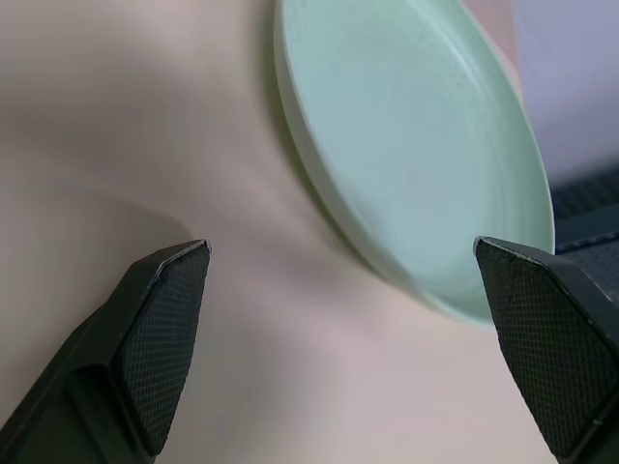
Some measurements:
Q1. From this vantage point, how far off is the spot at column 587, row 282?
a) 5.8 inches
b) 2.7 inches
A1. b

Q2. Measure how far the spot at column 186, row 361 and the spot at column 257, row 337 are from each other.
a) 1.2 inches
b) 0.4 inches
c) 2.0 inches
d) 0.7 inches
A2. a

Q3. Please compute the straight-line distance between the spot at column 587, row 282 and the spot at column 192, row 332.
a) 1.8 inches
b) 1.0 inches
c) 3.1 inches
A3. c

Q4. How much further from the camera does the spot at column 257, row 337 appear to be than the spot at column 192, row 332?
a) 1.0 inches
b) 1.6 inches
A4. a

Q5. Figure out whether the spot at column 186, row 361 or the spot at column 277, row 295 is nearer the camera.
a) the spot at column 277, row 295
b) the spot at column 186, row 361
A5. b

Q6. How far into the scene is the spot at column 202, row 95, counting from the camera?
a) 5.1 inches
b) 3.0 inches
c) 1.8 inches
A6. a

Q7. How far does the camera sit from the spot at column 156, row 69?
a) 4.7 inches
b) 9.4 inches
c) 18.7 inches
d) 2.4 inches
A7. a

